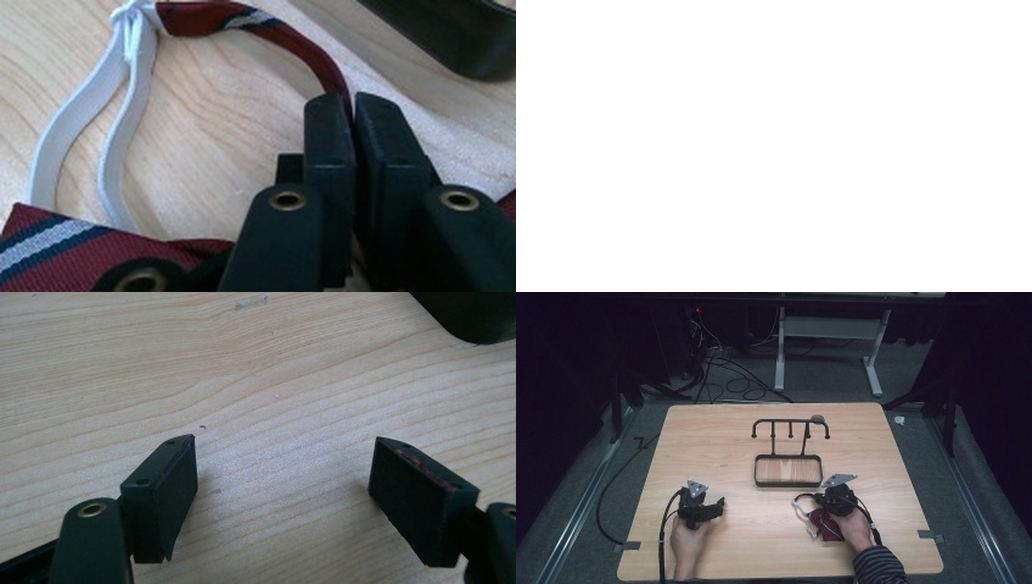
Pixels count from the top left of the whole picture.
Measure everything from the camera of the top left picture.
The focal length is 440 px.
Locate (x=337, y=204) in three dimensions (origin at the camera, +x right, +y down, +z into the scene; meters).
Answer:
(0.014, 0.010, 0.078)

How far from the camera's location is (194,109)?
12.1cm

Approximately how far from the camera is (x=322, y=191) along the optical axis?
7.8cm

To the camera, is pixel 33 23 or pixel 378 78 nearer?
pixel 378 78

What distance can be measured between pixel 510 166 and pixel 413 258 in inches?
1.91

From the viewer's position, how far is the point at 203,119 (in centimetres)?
11.9

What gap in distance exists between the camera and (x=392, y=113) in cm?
9.0

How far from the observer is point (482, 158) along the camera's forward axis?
10.6 cm

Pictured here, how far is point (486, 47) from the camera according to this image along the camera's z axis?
98 millimetres

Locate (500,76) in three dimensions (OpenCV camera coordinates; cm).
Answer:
(6.3, -1.8, 10.7)

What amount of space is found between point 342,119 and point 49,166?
7.7 centimetres

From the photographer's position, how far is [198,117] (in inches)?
4.72

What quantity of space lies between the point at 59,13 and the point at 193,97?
0.169 feet

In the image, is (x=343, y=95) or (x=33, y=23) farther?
(x=33, y=23)

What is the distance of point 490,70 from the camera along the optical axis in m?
0.105

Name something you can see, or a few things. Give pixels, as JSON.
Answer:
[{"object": "dark red striped tie", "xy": [41, 278]}]

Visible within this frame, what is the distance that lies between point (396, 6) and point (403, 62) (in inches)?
0.59

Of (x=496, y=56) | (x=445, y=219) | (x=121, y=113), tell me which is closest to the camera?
(x=445, y=219)
